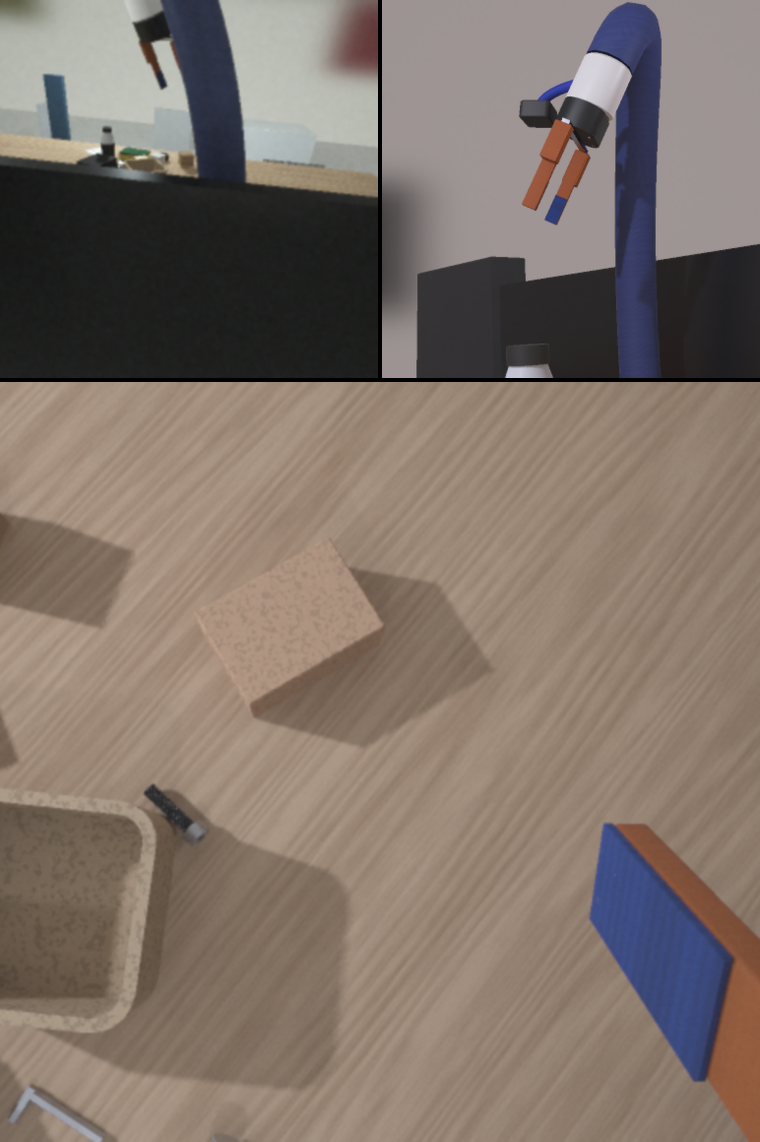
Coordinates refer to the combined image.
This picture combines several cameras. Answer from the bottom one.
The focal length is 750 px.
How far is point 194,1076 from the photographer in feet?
1.198

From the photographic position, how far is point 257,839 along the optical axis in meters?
0.384

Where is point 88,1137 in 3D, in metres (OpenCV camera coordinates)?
(-0.141, 0.181, 0.354)

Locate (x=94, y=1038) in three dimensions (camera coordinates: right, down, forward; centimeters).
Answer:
(-14.1, 13.6, 36.3)

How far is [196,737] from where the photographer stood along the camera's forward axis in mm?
388

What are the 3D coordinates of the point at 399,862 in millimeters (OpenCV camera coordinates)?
(10, 52, 390)

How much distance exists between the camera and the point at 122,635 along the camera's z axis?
1.286 ft

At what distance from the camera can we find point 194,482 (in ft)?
1.337

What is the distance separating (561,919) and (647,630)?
16.4cm

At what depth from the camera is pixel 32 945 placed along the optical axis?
36.3 centimetres

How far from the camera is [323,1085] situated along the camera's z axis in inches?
14.59

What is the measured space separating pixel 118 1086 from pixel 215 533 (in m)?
0.290

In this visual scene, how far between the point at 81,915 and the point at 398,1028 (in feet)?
0.552

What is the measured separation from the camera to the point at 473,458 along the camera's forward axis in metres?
0.425

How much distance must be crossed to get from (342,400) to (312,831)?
242 mm

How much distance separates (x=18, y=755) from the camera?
0.378 metres

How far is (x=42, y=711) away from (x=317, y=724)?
0.144 metres
